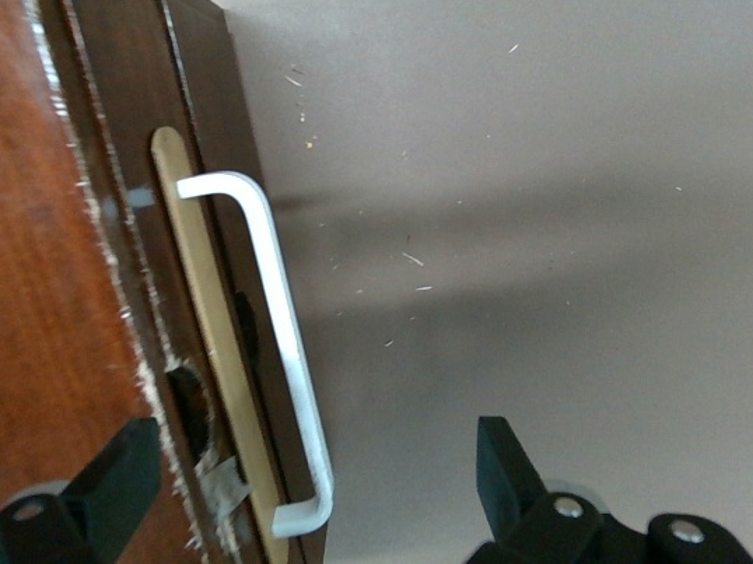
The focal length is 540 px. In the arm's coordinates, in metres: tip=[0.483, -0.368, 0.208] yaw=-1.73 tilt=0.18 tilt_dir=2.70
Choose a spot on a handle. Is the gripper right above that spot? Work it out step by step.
Handle: at (298, 518)
Where the gripper would land: (351, 243)
Offset right in the image ≈ -0.016 m
Offset up in the image ≈ -0.076 m
Image right, in the arm's axes = (cos(yaw), sin(yaw)) = (cos(-1.73), sin(-1.73)) = (-0.159, -0.987)
Image up, in the arm's axes = (-sin(yaw), cos(yaw)) = (0.987, -0.159)
Move = offset right * image right + offset up * image up = -0.016 * (-0.159, -0.987) + (-0.076) * (0.987, -0.159) = (-0.072, 0.028) m
Goal = tip + move = (0.483, -0.368) + (-0.072, 0.028) = (0.411, -0.340) m
Distance to move = sqrt((-0.072)^2 + 0.028^2) = 0.077 m
Lined up (within 0.02 m)? 0.077 >= 0.02, so no
